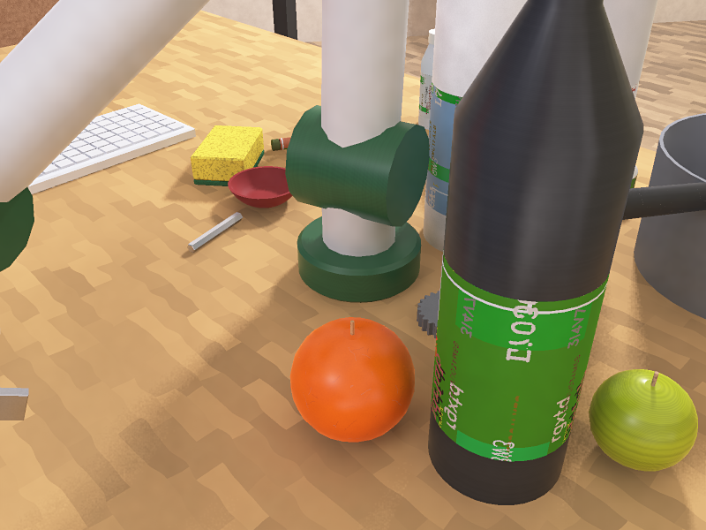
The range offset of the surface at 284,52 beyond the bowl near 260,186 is 44 centimeters.
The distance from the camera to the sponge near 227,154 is 77 centimeters.
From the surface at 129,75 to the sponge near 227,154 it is 30 centimeters.
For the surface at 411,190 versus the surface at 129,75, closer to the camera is the surface at 129,75.
